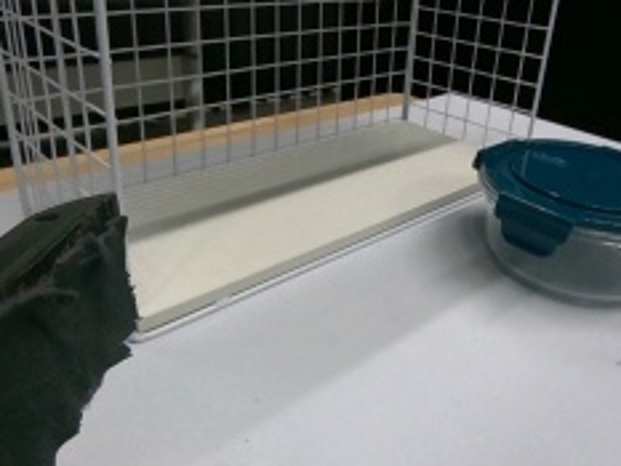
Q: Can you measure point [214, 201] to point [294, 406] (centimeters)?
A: They're about 20.1 cm apart.
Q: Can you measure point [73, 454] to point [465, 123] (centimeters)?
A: They're about 56.3 cm apart.
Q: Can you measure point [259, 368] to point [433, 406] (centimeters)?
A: They're about 8.9 cm apart.
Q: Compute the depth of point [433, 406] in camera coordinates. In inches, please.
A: 11.1 in from the camera.
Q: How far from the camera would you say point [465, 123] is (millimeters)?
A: 684 mm, roughly.
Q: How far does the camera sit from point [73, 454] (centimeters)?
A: 25.3 cm from the camera.
